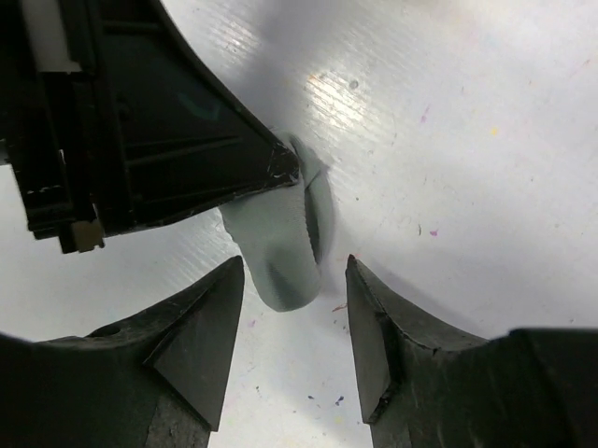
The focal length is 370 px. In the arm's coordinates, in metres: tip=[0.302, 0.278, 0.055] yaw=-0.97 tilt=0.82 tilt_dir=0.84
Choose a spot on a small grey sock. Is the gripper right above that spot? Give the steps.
Small grey sock: at (281, 226)
Going straight down, the gripper lands at: (307, 258)
Offset right in the image: about -0.011 m
Offset up in the image: about 0.015 m
Image right, in the arm's axes = (cos(yaw), sin(yaw)) = (cos(-0.97), sin(-0.97)) = (0.565, -0.825)
Image up, in the arm's axes = (-sin(yaw), cos(yaw)) = (0.825, 0.565)
Move = offset right * image right + offset up * image up = -0.011 * (0.565, -0.825) + 0.015 * (0.825, 0.565) = (0.006, 0.018) m
New position = tip + move = (0.302, 0.278) + (0.006, 0.018) = (0.308, 0.296) m
Distance to move = sqrt(0.006^2 + 0.018^2) = 0.019 m
Lined up (within 0.02 m)? 0.019 < 0.02, so yes
